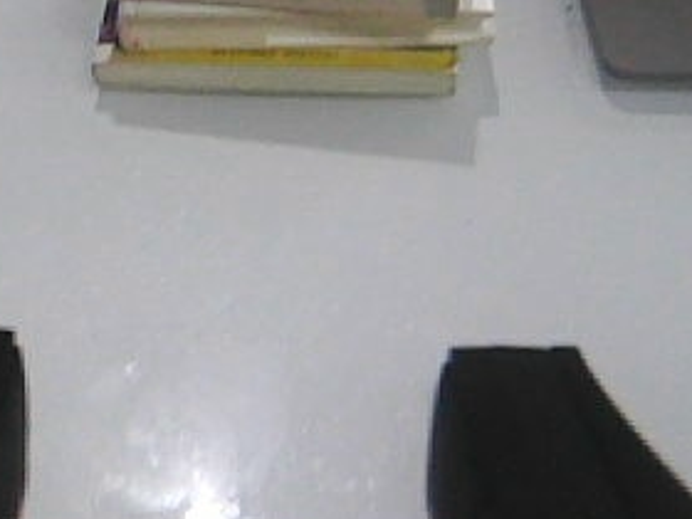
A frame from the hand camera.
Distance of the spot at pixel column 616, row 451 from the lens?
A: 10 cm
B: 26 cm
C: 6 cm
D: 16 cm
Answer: A
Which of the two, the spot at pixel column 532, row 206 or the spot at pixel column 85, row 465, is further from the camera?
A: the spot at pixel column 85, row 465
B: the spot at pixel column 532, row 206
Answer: B
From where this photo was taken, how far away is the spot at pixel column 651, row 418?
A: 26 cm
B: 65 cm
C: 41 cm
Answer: C
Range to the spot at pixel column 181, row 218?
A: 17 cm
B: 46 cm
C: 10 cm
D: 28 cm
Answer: B
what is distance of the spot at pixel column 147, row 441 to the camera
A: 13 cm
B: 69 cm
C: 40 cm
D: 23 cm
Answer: C
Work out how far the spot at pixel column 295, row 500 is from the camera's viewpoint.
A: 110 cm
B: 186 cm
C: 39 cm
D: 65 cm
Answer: C
